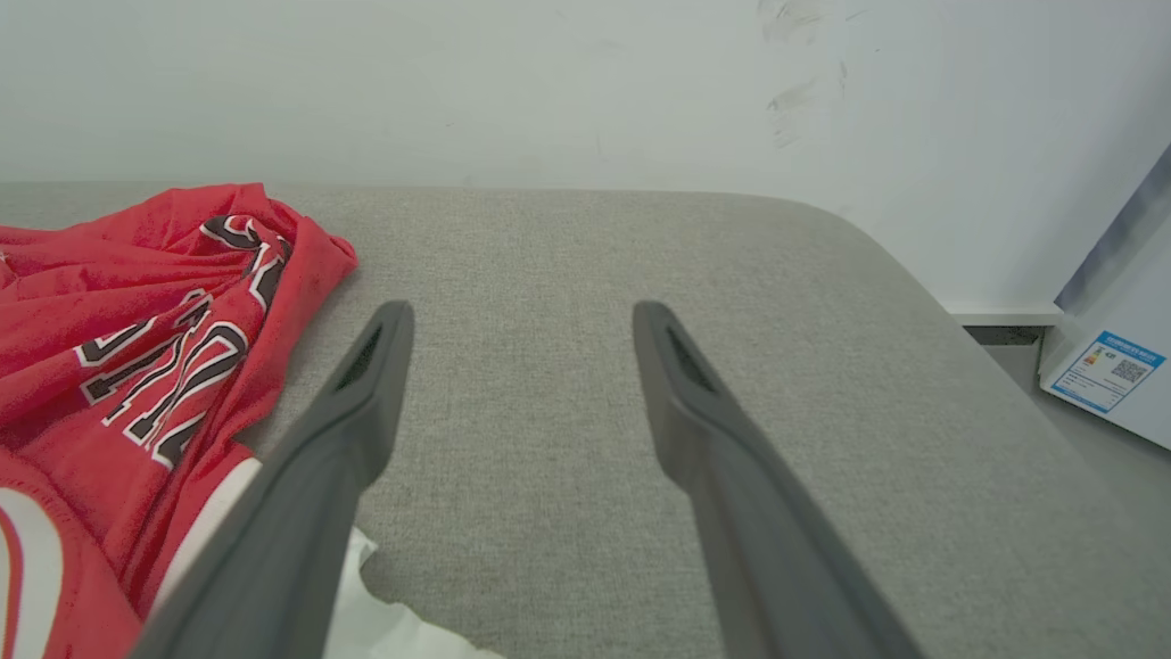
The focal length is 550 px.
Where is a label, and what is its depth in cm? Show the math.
Pixel: (1105, 370)
Edge pixels: (1084, 349), (1126, 395)
Span in the image = √((1126 − 1084)² + (395 − 349)²) = 62 px
Actual span ≈ 8.0 cm
Distance = focal length × actual span / span in the image = 550 × 8.0 / 62 = 71.0 cm
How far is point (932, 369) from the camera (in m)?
0.30
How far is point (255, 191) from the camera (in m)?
0.31
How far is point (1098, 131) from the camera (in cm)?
61.5
